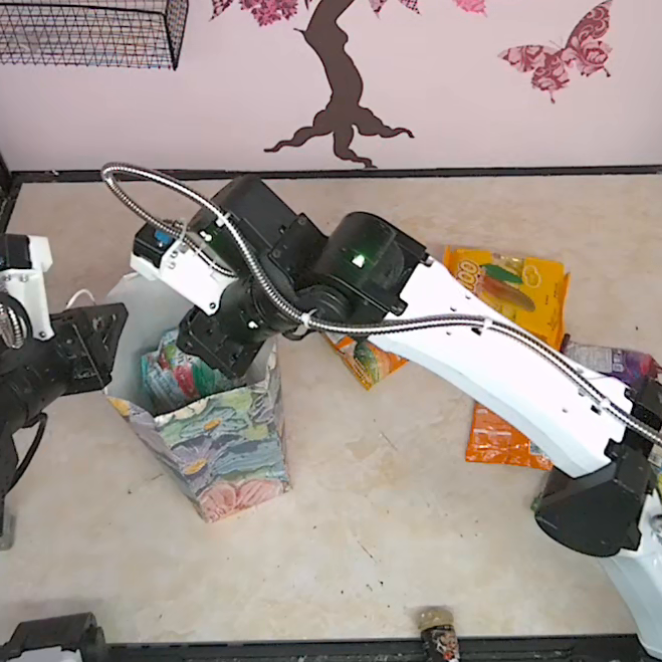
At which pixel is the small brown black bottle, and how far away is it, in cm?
(437, 625), 76.6 cm
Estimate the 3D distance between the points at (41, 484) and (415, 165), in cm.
76.6
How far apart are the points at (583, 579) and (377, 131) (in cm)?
71.8
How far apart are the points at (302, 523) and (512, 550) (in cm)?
24.7
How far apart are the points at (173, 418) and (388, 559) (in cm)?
34.0
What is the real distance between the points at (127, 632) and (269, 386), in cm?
33.5
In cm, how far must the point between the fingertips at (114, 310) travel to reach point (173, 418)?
12.0
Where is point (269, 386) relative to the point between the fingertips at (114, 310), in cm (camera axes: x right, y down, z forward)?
15.1, 7.5, 0.8
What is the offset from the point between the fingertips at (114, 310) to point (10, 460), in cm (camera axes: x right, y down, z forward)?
-1.9, 8.7, -19.4
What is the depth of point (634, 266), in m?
1.11
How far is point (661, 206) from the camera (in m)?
1.21
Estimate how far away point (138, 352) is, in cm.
83.3
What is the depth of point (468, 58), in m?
1.12
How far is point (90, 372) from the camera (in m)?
0.60
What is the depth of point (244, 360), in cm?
63.3
